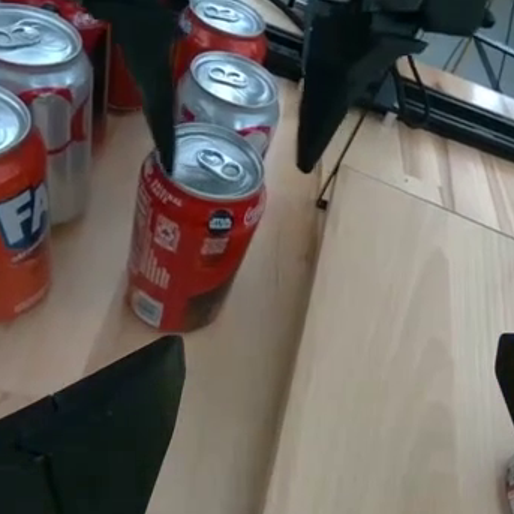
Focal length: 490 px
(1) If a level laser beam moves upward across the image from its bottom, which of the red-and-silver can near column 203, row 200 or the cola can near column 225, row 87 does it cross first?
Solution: The red-and-silver can
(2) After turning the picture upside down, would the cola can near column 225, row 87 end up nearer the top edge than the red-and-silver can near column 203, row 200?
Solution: No
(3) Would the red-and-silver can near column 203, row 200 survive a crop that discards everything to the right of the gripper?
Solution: Yes
